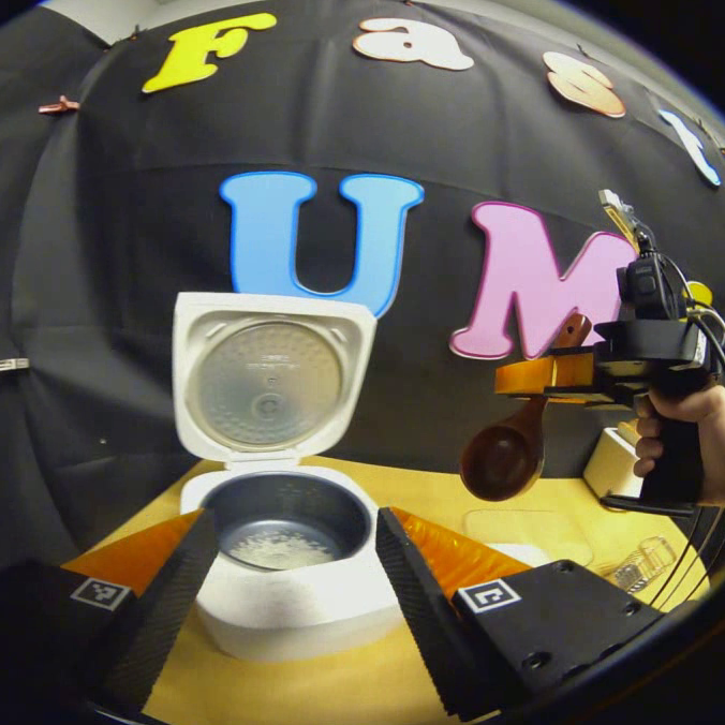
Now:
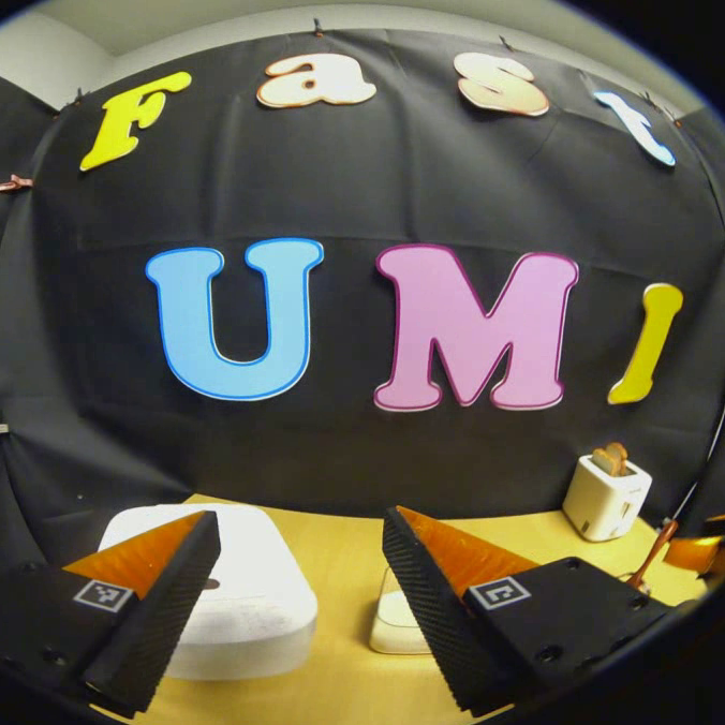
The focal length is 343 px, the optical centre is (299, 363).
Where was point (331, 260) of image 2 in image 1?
[429, 203]
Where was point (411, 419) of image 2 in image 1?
[480, 368]
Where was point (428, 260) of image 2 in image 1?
[519, 218]
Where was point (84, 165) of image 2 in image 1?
[147, 87]
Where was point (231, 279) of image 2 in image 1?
[320, 207]
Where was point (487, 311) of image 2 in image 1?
[562, 275]
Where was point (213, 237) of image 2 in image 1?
[305, 164]
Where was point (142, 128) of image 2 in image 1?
[220, 57]
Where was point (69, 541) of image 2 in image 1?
[87, 492]
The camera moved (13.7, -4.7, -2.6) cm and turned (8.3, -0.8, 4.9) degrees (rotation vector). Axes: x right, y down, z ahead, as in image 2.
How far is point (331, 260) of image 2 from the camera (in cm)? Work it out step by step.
Match in image 1: (429, 203)
Lens distortion: too large to triangulate
Depth by eye ≈ 52.2 cm
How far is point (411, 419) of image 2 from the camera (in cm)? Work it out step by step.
Match in image 1: (480, 368)
Lens distortion: too large to triangulate
Depth by eye ≈ 56.5 cm
